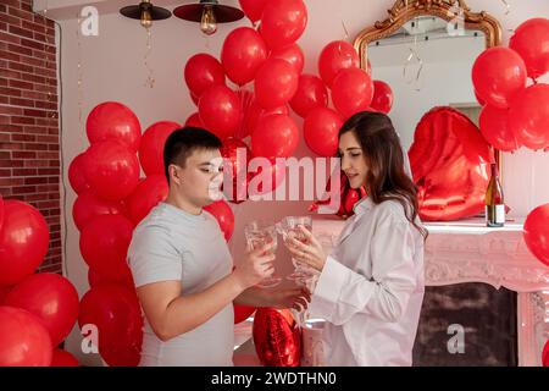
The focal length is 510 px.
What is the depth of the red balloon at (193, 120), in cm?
288.5
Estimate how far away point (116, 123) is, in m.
2.330
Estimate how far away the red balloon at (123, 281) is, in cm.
228.1
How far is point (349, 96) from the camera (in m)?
2.490
